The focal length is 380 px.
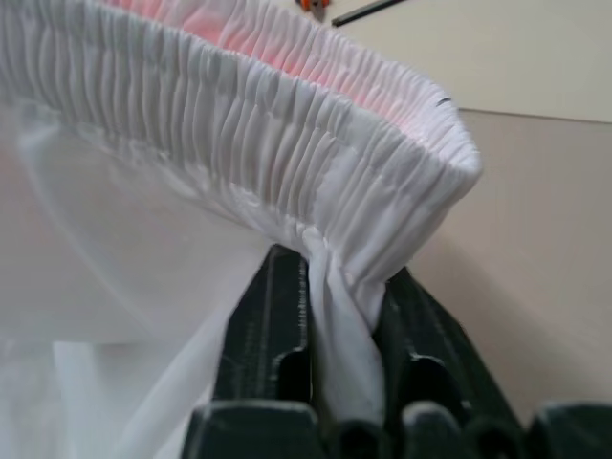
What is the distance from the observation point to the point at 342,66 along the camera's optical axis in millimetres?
137

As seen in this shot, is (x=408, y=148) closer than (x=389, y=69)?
Yes

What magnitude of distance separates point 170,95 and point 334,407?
0.212 feet

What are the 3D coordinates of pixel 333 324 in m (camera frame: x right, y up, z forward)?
(0.005, -0.017, 0.064)

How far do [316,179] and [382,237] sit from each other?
1.6 centimetres

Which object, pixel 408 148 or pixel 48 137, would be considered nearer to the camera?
pixel 408 148

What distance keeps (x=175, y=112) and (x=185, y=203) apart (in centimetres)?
2.0

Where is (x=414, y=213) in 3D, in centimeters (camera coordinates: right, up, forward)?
(1.9, 0.2, 6.4)

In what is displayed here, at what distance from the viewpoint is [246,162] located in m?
0.075

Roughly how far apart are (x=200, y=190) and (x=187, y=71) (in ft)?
0.078

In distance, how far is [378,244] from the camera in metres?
0.066

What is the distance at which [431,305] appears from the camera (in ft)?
0.211

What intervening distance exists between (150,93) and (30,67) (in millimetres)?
30

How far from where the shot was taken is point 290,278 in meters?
0.066

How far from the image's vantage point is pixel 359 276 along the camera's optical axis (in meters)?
0.068

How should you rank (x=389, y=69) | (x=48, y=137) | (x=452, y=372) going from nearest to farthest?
(x=452, y=372)
(x=48, y=137)
(x=389, y=69)

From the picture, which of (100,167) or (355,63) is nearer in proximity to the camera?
(100,167)

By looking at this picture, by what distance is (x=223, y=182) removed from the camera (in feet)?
0.257

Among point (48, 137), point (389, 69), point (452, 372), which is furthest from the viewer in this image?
point (389, 69)

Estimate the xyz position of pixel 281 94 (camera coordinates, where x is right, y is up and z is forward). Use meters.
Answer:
(-0.004, 0.023, 0.067)

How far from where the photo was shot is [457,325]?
6.3cm

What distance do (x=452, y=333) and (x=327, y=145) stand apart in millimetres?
38

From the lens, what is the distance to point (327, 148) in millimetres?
68
